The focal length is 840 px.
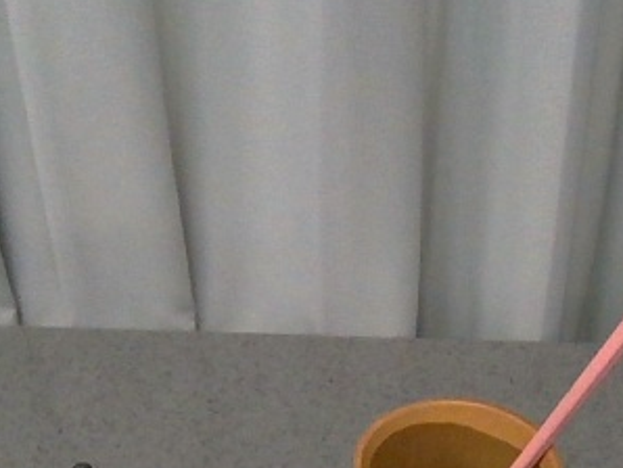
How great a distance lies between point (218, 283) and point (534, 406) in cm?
25.8

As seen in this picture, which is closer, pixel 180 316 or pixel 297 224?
pixel 297 224

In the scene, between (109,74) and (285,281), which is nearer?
(109,74)

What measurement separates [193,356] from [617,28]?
375 mm

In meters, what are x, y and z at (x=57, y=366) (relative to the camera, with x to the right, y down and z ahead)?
(-0.185, 0.098, 0.611)

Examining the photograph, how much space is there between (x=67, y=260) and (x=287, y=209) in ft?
0.55

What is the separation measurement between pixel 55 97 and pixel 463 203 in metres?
0.29

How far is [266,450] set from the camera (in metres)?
0.52

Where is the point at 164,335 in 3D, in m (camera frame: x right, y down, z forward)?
(-0.113, 0.079, 0.644)

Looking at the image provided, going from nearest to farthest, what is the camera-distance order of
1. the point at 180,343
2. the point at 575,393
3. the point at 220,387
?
the point at 575,393 < the point at 220,387 < the point at 180,343

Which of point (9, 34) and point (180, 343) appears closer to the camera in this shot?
point (9, 34)

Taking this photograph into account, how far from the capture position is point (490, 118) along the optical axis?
58.3 centimetres

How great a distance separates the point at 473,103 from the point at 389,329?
181 millimetres

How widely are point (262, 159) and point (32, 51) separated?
16.4 centimetres

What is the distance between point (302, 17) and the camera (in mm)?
539

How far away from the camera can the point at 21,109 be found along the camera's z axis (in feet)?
1.95

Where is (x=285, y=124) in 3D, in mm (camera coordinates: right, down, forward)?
(-17, -74, 577)

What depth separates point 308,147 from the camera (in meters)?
0.58

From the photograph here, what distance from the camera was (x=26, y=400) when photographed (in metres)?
0.58

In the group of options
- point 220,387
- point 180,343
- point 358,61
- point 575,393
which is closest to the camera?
point 575,393

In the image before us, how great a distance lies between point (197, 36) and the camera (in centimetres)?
57.4

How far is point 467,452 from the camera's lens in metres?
0.36

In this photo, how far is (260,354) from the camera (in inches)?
24.32
